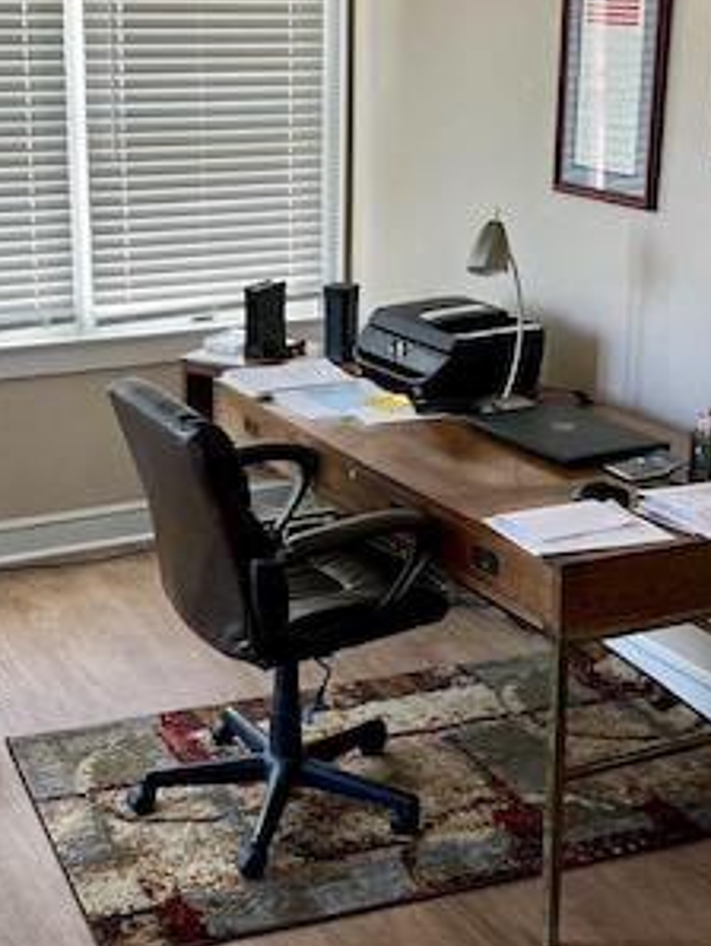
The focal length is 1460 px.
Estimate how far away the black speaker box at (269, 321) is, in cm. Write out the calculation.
Opposite edges: (266, 279), (266, 363)
Physical span ≈ 22.6 cm
Apparent span = 363 - 279 = 84 px
Distance from the camera = focal length × physical span / apparent span = 1460 × 22.6 / 84 = 392.8 cm
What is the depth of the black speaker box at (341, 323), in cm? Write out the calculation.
Opposite edges: (340, 281), (340, 365)
Physical span ≈ 22.7 cm
Apparent span = 365 - 281 = 84 px
Distance from the camera = focal length × physical span / apparent span = 1460 × 22.7 / 84 = 394.5 cm
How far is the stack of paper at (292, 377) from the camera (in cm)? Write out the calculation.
Opposite edges: (219, 385), (342, 369)
Physical span ≈ 31.4 cm
Apparent span = √((342 - 219)² + (385 - 369)²) = 124 px
Distance from the camera = focal length × physical span / apparent span = 1460 × 31.4 / 124 = 369.7 cm
